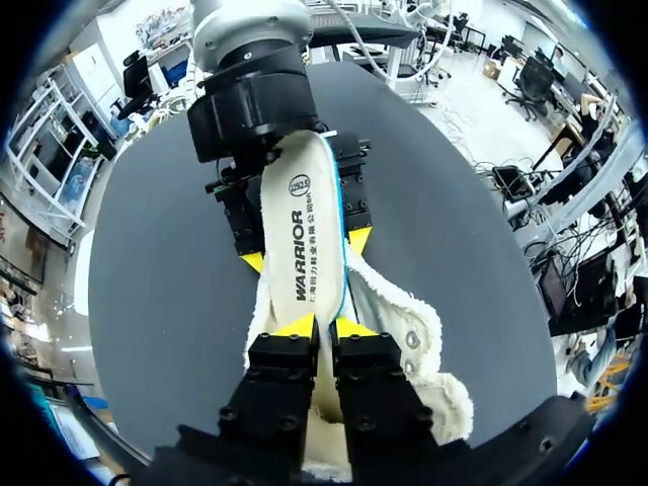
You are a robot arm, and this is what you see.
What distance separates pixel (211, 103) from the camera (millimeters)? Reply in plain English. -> I'd estimate 66 millimeters.
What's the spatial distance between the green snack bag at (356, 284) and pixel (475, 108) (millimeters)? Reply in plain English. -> This image doesn't seem to have a green snack bag in it.
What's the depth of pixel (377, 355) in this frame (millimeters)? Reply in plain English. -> Depth: 73 millimeters.
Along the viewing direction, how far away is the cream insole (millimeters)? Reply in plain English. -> Estimated at 117 millimeters.
